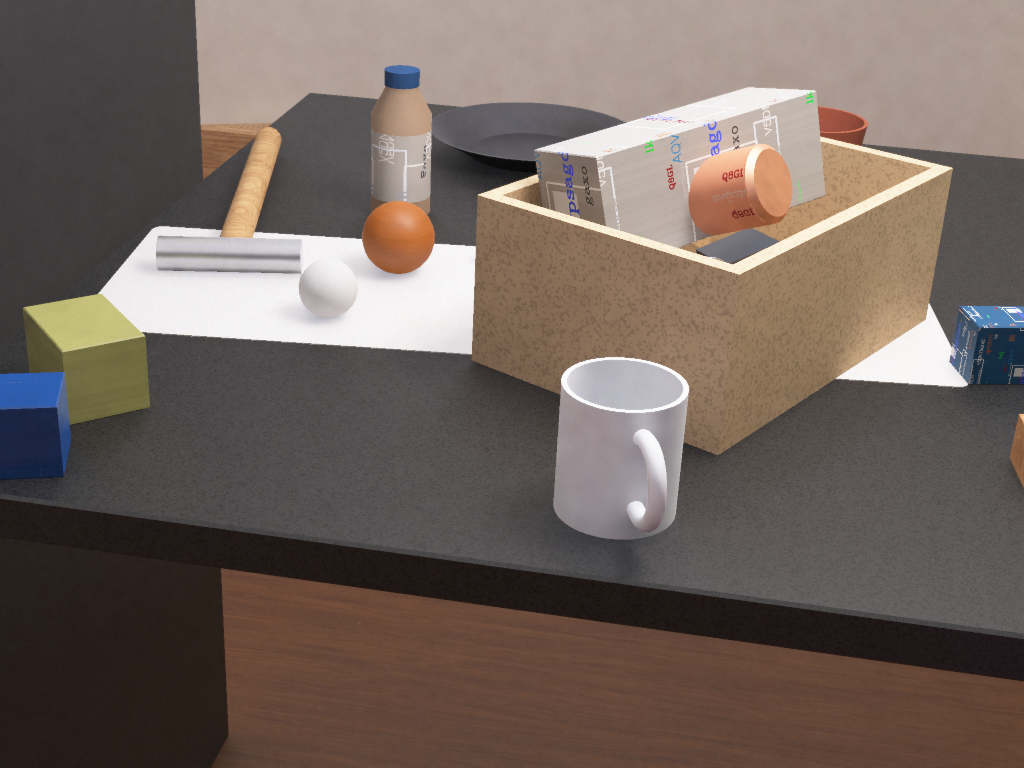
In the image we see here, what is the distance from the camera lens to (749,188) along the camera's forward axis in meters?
0.963

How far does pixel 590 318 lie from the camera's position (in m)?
0.957

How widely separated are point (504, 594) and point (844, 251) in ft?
1.132

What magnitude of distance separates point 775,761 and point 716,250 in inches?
46.98

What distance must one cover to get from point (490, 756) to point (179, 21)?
1.068 meters

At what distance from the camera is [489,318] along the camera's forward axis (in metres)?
1.013

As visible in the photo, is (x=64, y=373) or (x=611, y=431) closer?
(x=611, y=431)

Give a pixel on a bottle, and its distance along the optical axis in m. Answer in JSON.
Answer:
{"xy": [401, 141], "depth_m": 1.264}

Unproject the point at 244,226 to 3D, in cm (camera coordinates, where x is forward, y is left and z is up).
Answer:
(119.1, 21.3, 12.5)

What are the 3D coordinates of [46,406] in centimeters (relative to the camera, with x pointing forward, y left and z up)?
(84.6, 26.3, -1.3)

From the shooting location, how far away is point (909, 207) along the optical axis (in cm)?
104.7

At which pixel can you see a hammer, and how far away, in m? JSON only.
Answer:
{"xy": [238, 227], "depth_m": 1.183}

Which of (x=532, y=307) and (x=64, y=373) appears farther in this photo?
(x=532, y=307)

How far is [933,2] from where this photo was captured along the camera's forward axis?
3.688 meters

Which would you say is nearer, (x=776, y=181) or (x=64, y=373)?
(x=64, y=373)

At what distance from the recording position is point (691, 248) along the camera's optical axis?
1.128m

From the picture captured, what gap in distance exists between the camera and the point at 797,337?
0.966m

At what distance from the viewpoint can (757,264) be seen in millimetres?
891

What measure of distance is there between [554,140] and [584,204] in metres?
0.563
